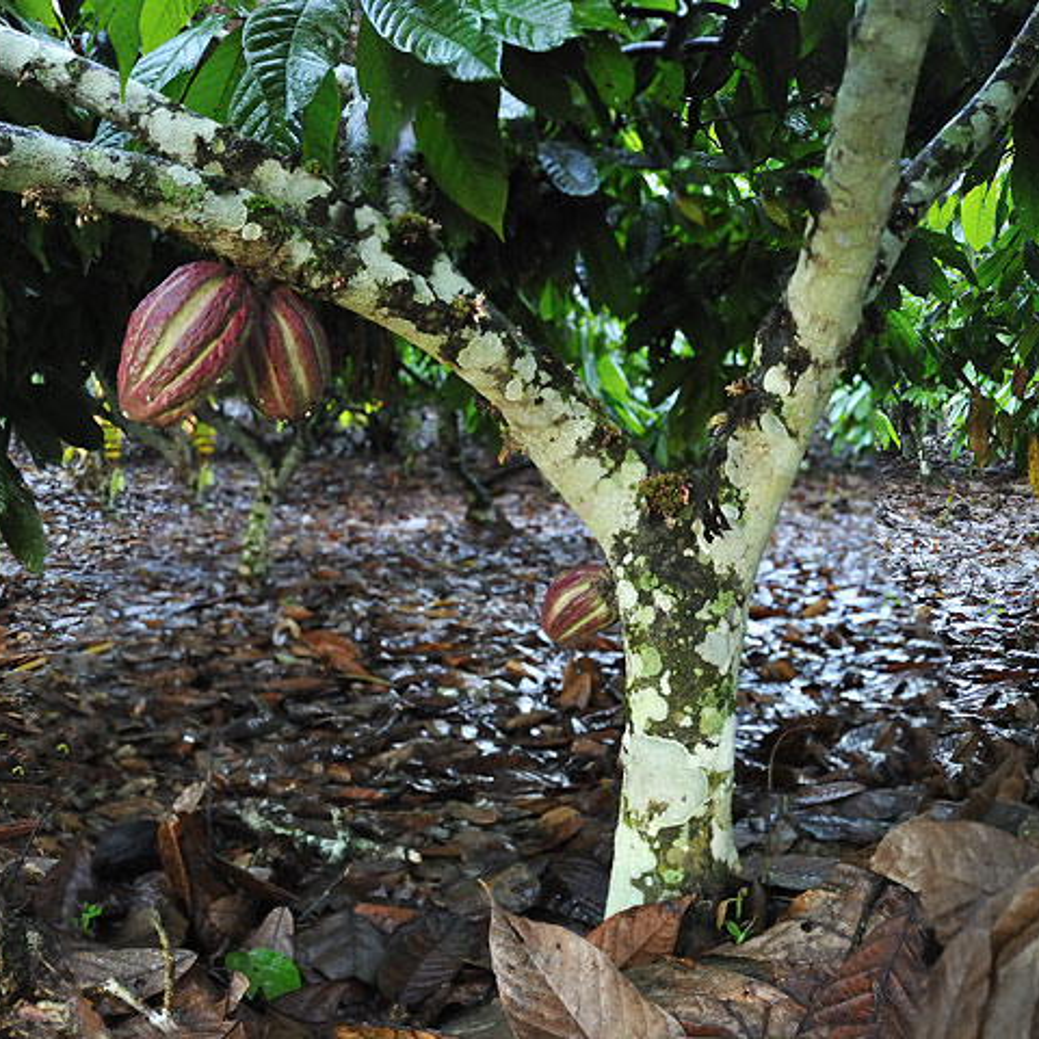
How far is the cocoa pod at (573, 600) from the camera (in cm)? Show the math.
Opposite edges: (578, 564), (578, 647)
Physical size ≈ 9.1 cm
Size in pixels = 647 - 564 = 83 px
Focal length ≈ 1400 px
Distance from the camera = focal length · physical size / size in pixels = 1400 · 9.1 / 83 = 153.5 cm
